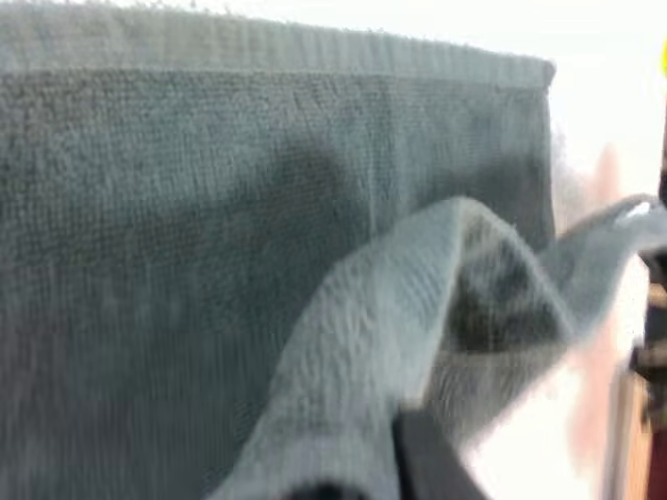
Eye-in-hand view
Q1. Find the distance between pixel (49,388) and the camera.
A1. ~0.092 metres

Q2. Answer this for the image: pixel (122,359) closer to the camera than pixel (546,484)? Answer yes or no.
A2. yes

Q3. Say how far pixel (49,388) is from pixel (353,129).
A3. ~0.133 metres

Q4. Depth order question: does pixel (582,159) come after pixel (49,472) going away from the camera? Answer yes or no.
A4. yes

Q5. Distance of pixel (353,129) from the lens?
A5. ~0.202 metres

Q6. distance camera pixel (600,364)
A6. ~0.478 metres

